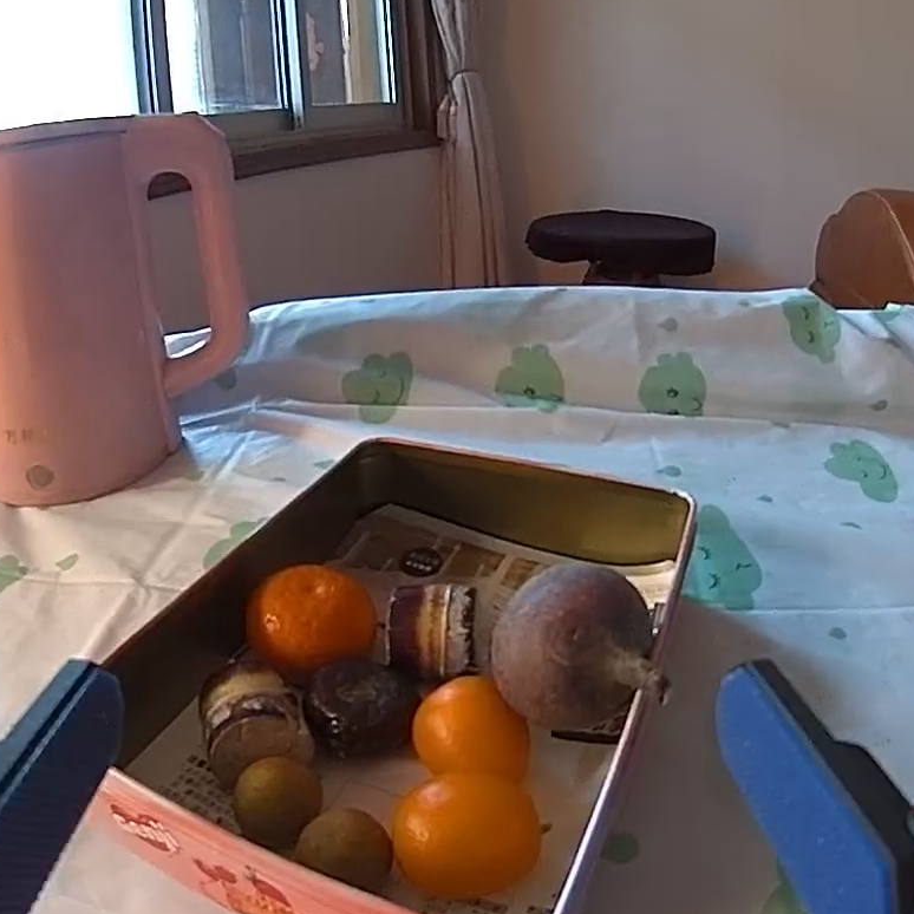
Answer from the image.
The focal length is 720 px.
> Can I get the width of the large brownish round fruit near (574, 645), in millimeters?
about 48 millimeters
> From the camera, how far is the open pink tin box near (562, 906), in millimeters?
about 124 millimeters
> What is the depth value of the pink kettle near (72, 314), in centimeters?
about 35.2 centimeters
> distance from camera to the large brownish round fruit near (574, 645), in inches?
about 7.1 inches
